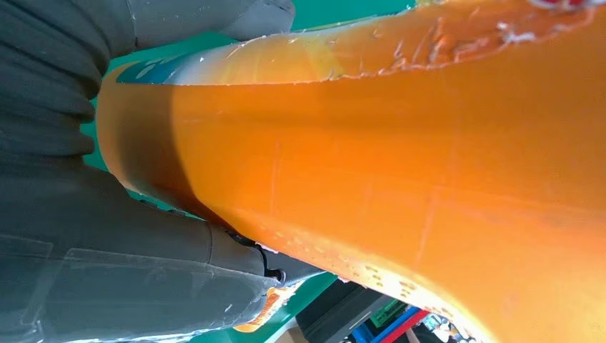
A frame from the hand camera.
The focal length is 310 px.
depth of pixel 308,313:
0.734 metres
